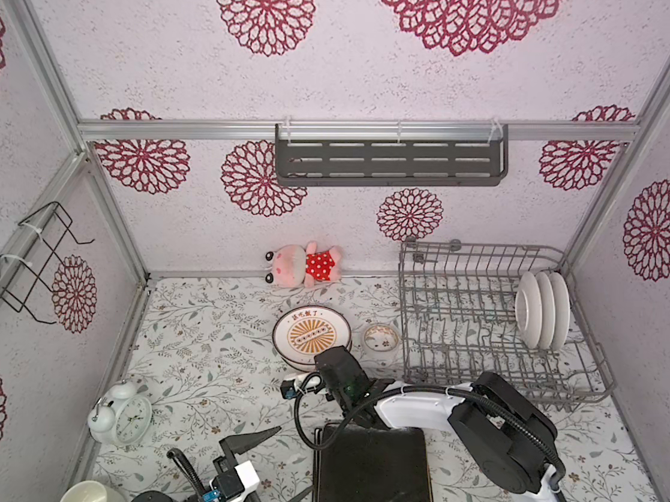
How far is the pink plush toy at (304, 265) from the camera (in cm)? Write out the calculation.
Real size ≈ 19.7 cm
Edge pixels: (267, 265), (341, 265)
Size in the image = 341 - 267 = 74 px
Focal length ≈ 450 px
Depth = focal length × real size / size in the image = 450 × 19.7 / 74 = 119.8 cm
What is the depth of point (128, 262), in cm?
121.2
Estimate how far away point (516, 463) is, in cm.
53.0
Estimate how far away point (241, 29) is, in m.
0.814
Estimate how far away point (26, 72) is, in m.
0.828
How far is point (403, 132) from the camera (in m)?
0.939
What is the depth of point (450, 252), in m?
1.199
